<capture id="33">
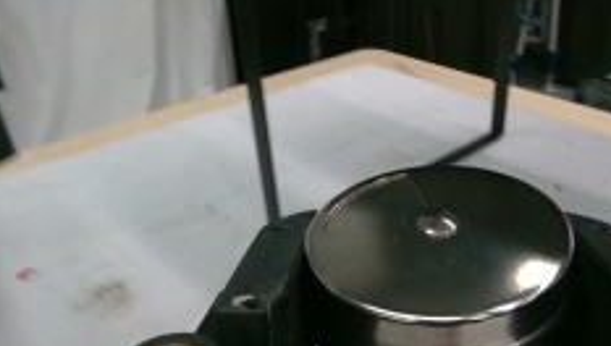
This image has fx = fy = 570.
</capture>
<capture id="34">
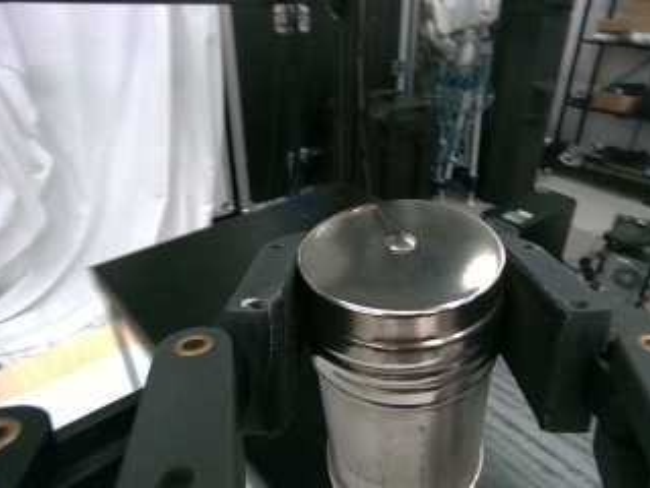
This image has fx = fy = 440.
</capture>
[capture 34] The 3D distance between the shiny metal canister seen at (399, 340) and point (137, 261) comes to 240 millimetres.
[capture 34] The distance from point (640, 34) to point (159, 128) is 2489 millimetres.
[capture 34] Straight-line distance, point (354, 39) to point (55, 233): 1213 millimetres.
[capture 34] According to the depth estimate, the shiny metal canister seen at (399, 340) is 73 millimetres from the camera.
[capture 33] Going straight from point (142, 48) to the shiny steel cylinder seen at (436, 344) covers 1739 millimetres.
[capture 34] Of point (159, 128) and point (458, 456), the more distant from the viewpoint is point (159, 128).
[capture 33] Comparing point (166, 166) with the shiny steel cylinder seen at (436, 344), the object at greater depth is point (166, 166).
